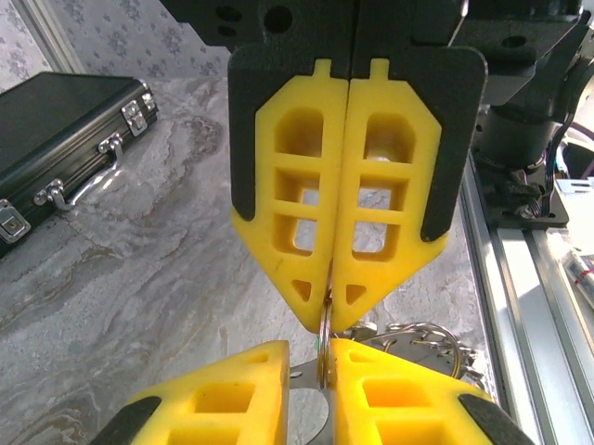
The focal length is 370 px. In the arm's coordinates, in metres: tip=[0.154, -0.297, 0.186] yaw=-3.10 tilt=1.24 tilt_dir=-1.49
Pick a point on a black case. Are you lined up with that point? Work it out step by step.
Black case: at (69, 125)
Spot straight below the gripper: below the image
Gap right in the image ≈ -0.282 m
Gap up in the image ≈ 0.326 m
Image right, in the arm's axes = (cos(yaw), sin(yaw)) = (cos(-3.10), sin(-3.10)) = (-0.999, -0.042)
Image up, in the arm's axes = (-sin(yaw), cos(yaw)) = (0.042, -0.999)
Move = gap right × image right + gap up × image up = -0.282 × (-0.999, -0.042) + 0.326 × (0.042, -0.999) = (0.295, -0.314) m
New position = tip + move = (0.154, -0.297) + (0.295, -0.314) = (0.449, -0.611) m
Distance to move = √(0.295² + (-0.314)²) = 0.431 m
Lined up (within 0.02 m)? 0.431 ≥ 0.02, so no
